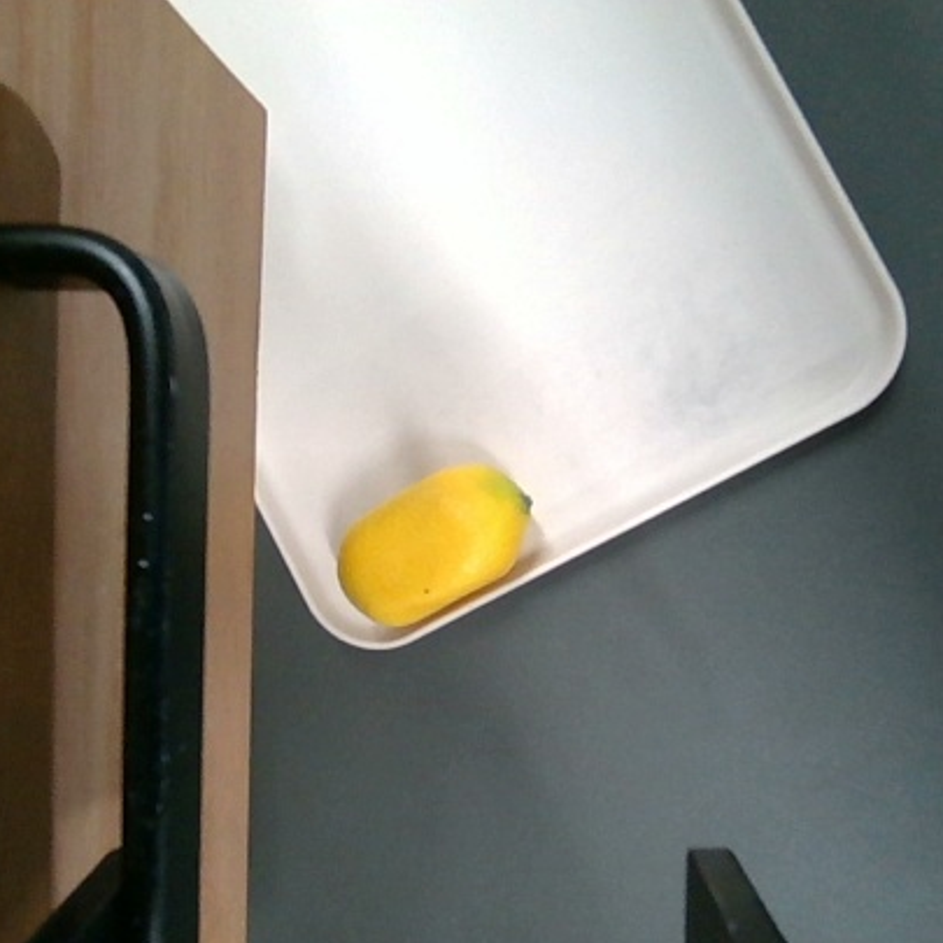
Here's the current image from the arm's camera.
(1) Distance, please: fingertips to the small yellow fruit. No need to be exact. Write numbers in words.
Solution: Twenty centimetres.
